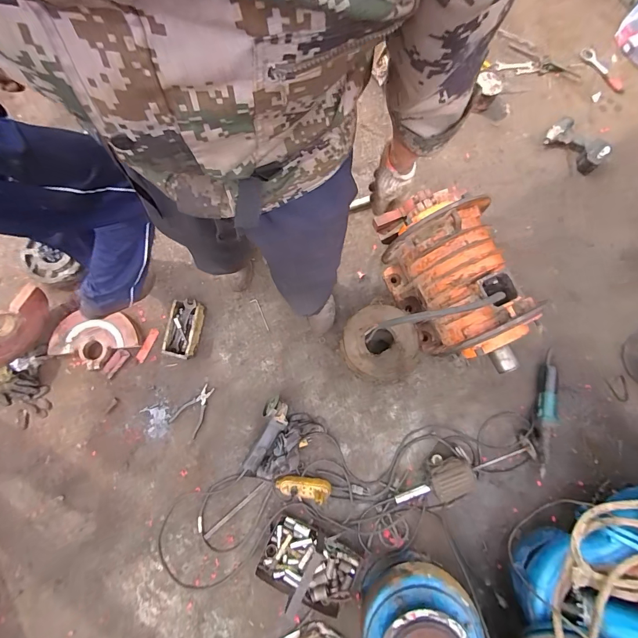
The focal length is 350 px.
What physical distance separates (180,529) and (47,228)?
1020 mm

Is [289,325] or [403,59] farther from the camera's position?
[289,325]

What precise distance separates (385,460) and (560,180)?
1.302 meters

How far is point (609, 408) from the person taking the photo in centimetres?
120.6

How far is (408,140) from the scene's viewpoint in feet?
1.645

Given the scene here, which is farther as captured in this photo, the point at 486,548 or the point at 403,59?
the point at 486,548

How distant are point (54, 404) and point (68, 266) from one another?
500mm

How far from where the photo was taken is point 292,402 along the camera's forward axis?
1297 millimetres

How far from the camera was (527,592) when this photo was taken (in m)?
0.993

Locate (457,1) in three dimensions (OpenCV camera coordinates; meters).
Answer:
(0.087, -0.198, 0.214)

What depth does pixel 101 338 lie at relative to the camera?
1.278 m

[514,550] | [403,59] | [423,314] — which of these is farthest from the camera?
[514,550]

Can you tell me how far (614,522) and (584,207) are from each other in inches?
43.72

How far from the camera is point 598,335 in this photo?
124.3 cm

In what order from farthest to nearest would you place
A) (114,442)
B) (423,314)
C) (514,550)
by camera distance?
(114,442) > (514,550) > (423,314)

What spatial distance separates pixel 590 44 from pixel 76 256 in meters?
2.297

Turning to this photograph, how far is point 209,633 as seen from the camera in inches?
46.36

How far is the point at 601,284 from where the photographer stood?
1294mm

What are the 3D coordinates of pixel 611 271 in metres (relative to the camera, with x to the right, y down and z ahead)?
(1.114, -0.183, 1.305)

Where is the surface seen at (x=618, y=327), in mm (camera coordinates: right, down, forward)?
(1097, 31, 1255)

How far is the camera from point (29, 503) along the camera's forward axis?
4.071 feet

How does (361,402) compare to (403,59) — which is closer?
(403,59)

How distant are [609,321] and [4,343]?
6.957ft
